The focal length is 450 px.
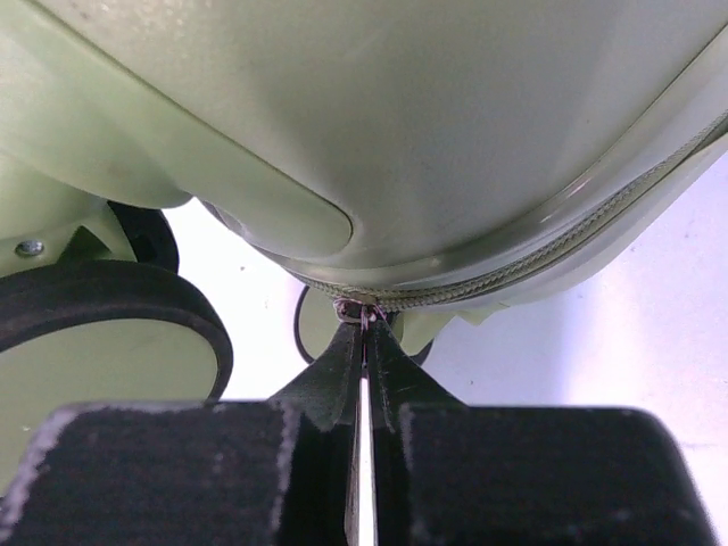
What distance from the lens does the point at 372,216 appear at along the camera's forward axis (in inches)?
3.74

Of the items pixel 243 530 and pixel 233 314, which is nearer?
pixel 243 530

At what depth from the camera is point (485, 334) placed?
0.220 metres

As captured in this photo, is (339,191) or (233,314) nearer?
(339,191)

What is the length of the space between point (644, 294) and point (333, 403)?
0.547 feet

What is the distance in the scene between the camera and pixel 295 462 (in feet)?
0.118

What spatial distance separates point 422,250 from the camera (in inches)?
4.29

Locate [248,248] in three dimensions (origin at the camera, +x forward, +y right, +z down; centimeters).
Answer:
(31.5, -8.5, -1.9)

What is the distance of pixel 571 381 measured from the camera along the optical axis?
197 mm

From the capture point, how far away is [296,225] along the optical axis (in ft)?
0.314

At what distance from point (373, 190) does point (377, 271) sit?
32 mm

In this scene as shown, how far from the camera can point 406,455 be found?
0.033 m

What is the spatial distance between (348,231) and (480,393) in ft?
0.479

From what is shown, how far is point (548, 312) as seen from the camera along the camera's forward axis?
8.15 inches

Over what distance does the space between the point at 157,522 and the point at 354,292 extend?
0.324 ft

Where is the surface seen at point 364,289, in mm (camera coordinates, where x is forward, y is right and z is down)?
(125, -1, 4)

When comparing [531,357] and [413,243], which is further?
[531,357]
